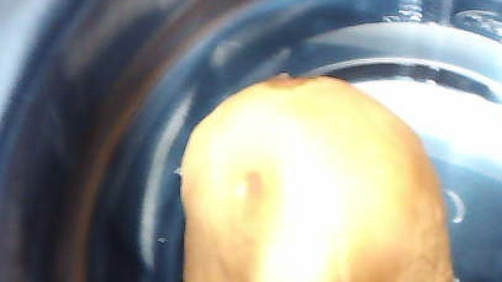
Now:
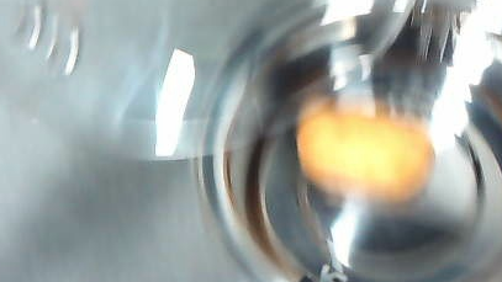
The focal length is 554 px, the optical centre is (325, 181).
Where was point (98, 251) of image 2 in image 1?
out of view
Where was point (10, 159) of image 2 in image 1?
out of view
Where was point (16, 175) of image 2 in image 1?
out of view
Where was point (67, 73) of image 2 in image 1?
out of view
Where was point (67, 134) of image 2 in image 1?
out of view
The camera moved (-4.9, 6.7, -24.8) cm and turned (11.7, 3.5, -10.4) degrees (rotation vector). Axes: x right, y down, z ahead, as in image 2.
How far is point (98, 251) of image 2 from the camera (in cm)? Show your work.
Same point in image 1: out of view, so can't triangulate
Depth: about 45.3 cm
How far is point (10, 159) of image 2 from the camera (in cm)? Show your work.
Same point in image 1: out of view, so can't triangulate
Depth: about 48.1 cm
